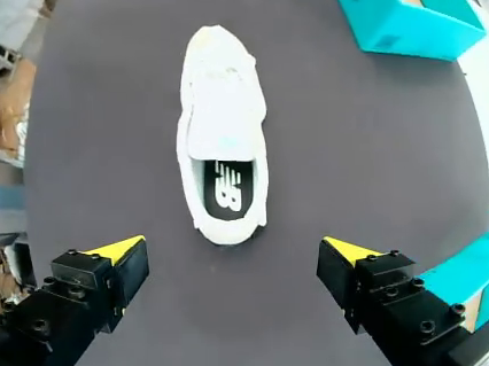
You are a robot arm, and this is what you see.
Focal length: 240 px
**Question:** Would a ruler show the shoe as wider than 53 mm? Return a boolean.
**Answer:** true

